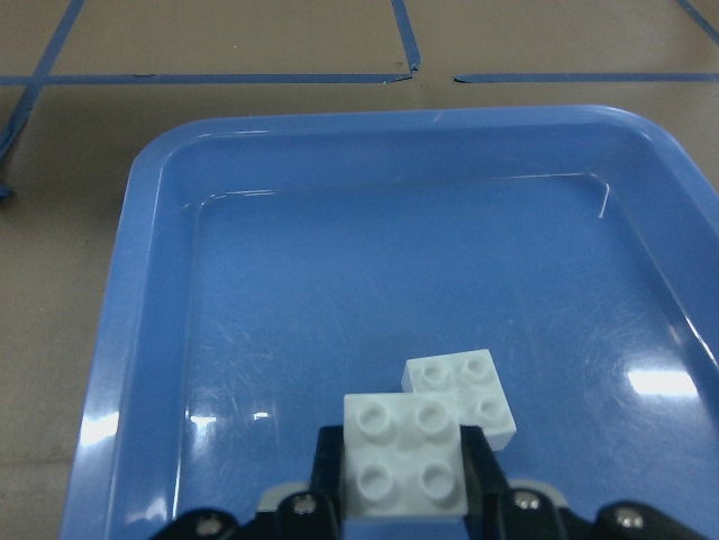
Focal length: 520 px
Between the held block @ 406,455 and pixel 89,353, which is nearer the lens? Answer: the held block @ 406,455
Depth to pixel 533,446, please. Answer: 19 centimetres
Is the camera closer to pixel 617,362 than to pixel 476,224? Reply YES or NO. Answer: YES
